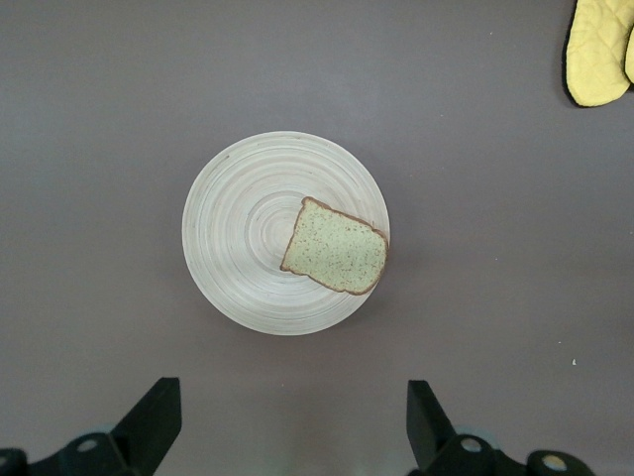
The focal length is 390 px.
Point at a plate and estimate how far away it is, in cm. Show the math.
Position in the image: (243, 203)
Edges: (250, 328), (316, 136)
Size in the image = √((316 − 250)² + (328 − 136)²) = 203 px
Physical size ≈ 29.6 cm
Distance from the camera = focal length × physical size ÷ size in the image = 390 × 29.6 ÷ 203 = 56.9 cm
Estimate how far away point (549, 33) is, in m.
0.531
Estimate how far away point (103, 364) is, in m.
0.627
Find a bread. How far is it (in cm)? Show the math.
Position in the image: (335, 248)
Edges: (293, 232), (383, 267)
Size in the image = √((383 − 293)² + (267 − 232)²) = 97 px
Physical size ≈ 13.9 cm
Distance from the camera = focal length × physical size ÷ size in the image = 390 × 13.9 ÷ 97 = 55.9 cm
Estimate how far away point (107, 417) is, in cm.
64.5
